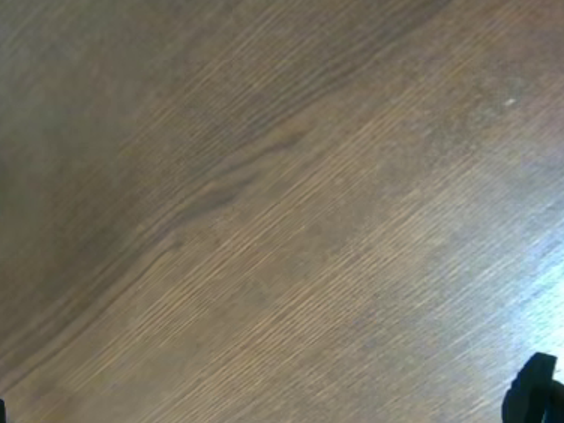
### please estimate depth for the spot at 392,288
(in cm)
28.6cm, roughly.

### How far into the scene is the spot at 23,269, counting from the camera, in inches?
It's about 11.9in away.

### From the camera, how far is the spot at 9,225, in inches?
Around 12.0in.

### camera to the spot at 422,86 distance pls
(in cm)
Close to 29.0cm.

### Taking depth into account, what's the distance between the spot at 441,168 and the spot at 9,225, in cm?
Just about 27.2cm.

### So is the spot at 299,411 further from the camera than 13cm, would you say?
Yes.

